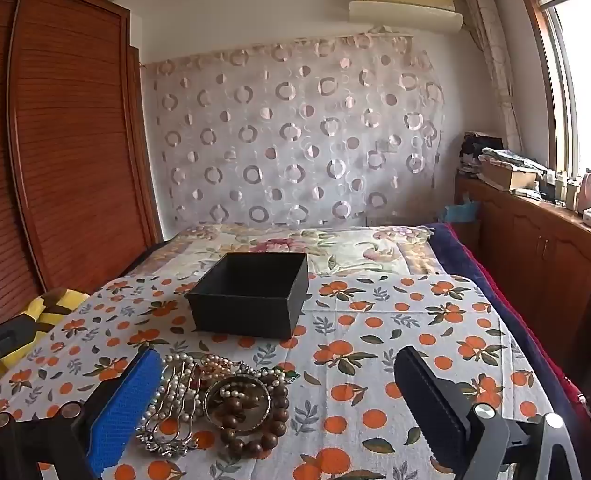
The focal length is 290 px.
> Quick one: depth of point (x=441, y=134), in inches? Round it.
Around 77 in.
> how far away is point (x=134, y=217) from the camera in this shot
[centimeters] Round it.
131 cm.
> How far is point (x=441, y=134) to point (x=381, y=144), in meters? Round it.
approx 0.51 m
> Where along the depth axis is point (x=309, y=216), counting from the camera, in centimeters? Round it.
Looks like 231 cm.
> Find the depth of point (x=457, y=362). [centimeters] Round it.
I'd say 26 cm.
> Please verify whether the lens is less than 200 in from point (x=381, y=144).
yes
